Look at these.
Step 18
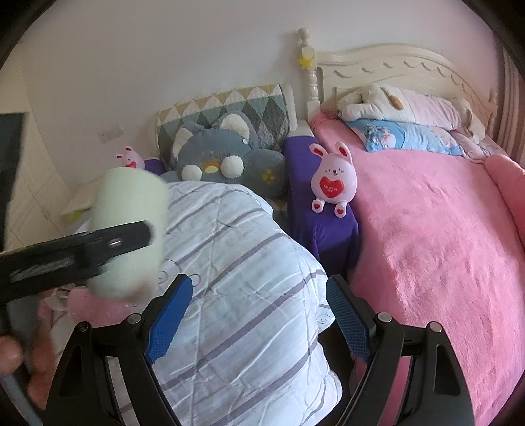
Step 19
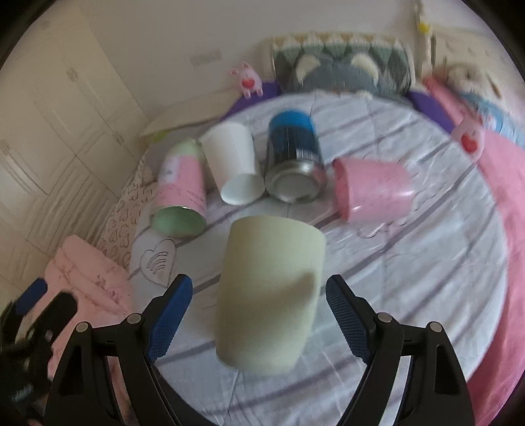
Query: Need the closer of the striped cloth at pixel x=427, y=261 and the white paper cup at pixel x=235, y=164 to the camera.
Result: It's the striped cloth.
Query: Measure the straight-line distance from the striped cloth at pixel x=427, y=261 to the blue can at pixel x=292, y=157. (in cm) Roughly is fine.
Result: The distance is about 16 centimeters.
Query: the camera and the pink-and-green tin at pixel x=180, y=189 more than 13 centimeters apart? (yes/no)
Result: Yes
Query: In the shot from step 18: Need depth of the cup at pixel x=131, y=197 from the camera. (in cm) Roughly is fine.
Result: 13 centimeters, roughly.
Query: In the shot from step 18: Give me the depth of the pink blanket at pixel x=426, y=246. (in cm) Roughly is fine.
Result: Estimated at 34 centimeters.
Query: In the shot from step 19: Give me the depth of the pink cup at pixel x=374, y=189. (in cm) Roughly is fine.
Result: Estimated at 14 centimeters.
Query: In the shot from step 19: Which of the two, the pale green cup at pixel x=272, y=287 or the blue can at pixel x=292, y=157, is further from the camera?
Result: That's the blue can.
